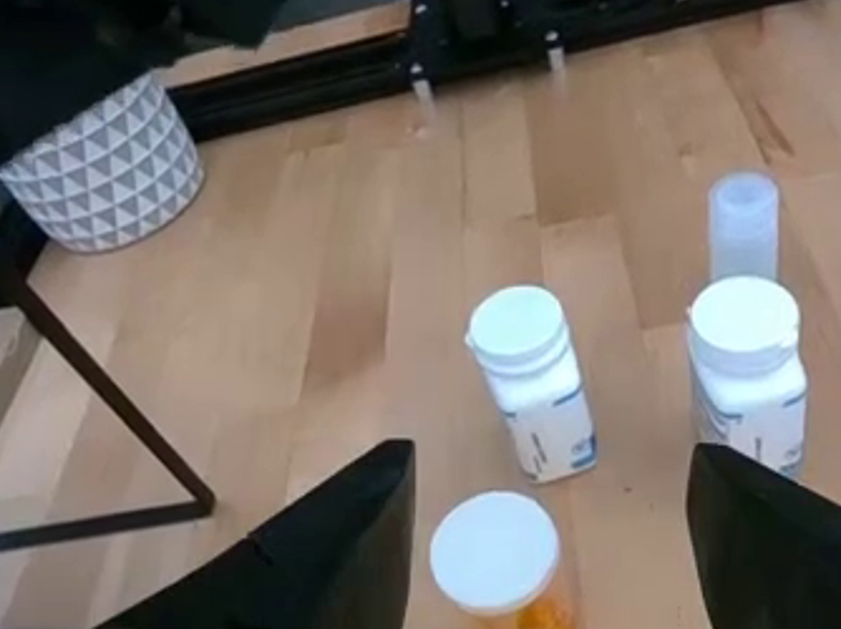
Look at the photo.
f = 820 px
- Image up/down needed from the tool axis for the orange bottle @ [497, 579]: Down
- remaining fingertip advance to the orange bottle @ [497, 579]: 5 in
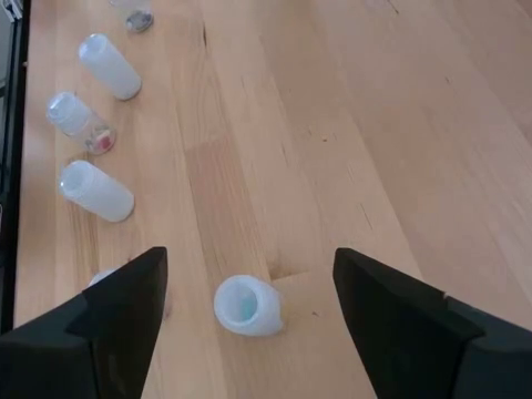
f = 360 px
- Image up/down needed from the tool axis for the pale bottle @ [247, 305]: Down
- remaining fingertip advance to the pale bottle @ [247, 305]: 3 in
